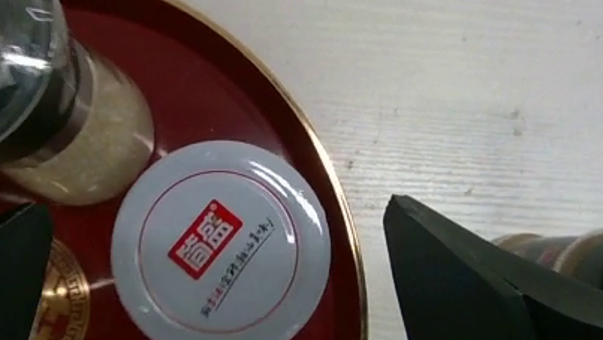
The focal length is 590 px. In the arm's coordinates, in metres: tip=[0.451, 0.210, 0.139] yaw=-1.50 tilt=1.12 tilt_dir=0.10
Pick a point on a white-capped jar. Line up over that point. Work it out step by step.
White-capped jar: pixel (220, 252)
Spot straight below the gripper: (222, 219)
Gap right in the picture ≈ -0.001 m
Gap up in the picture ≈ -0.009 m
Picture right, in the arm's axes = (cos(yaw), sin(yaw)) = (cos(-1.50), sin(-1.50)) = (0.071, -0.997)
Picture up, in the arm's axes = (-sin(yaw), cos(yaw)) = (0.997, 0.071)
Move = gap right × picture right + gap up × picture up = -0.001 × (0.071, -0.997) + (-0.009) × (0.997, 0.071) = (-0.009, 0.000) m
New position = tip + move = (0.451, 0.210) + (-0.009, 0.000) = (0.442, 0.210) m
Distance to move = √((-0.009)² + 0.000²) = 0.009 m
Already lined up (within 0.02 m)? 0.009 < 0.02, so yes
